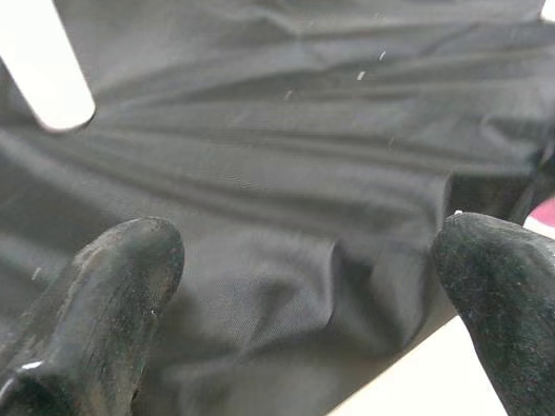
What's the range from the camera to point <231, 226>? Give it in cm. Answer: Somewhere near 14.8 cm.
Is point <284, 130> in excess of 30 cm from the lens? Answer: No
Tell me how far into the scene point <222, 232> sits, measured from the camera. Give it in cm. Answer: Point <222, 232> sits about 14.7 cm away.
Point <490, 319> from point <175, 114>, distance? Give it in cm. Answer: About 15.4 cm, straight-line.
